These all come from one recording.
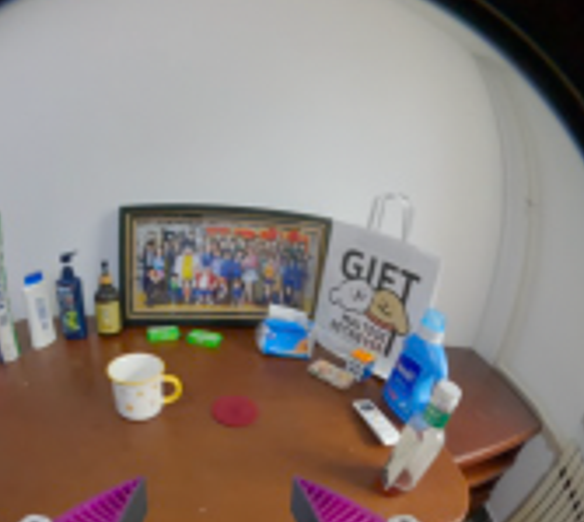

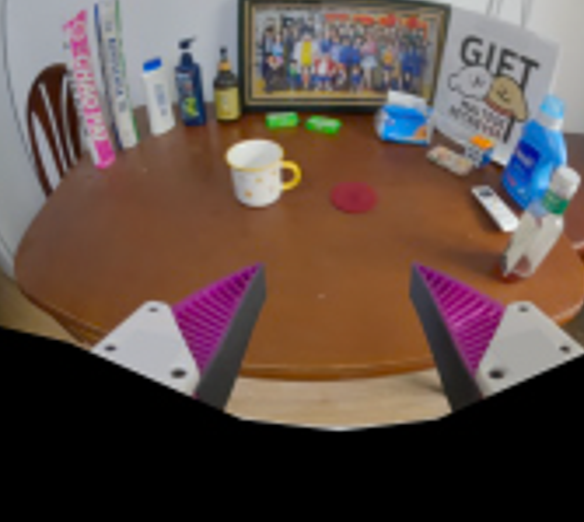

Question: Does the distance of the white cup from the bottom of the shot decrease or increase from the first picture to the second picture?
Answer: increase

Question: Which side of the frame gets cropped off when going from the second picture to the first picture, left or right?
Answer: left

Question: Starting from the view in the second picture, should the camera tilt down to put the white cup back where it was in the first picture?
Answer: no

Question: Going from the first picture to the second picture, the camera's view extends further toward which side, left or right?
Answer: left

